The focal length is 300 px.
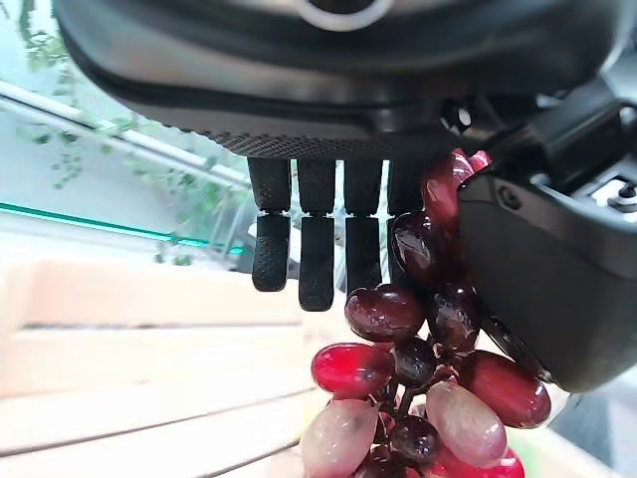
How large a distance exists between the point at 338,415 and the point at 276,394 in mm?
338

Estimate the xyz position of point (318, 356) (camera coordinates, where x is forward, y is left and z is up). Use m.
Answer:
(0.096, 0.005, -0.033)

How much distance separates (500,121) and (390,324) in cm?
5.9

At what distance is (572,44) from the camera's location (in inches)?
1.71

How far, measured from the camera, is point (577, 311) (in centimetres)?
6.6

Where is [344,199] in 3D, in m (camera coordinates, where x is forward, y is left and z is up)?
(0.135, -0.004, 0.023)

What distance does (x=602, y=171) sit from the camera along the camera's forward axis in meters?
0.054

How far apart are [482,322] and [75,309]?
350 millimetres

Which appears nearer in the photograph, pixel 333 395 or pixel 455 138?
pixel 455 138

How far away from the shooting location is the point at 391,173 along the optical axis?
11.0cm

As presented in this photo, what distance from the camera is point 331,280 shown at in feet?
0.439

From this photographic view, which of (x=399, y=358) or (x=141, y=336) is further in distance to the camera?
(x=141, y=336)

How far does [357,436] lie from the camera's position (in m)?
0.086

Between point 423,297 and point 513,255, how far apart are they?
3.2 centimetres

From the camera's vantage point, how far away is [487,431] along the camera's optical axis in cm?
8.1

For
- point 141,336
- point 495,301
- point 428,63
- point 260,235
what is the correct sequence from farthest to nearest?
point 141,336 → point 260,235 → point 495,301 → point 428,63

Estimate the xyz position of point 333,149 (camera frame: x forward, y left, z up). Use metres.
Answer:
(0.081, 0.000, 0.027)

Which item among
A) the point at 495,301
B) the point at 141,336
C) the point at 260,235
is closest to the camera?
the point at 495,301

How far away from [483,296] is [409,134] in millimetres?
49

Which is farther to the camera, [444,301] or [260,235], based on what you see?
[260,235]

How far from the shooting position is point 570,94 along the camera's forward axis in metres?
0.051

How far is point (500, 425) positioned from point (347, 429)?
0.137 feet

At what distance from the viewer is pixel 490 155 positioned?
0.063 meters
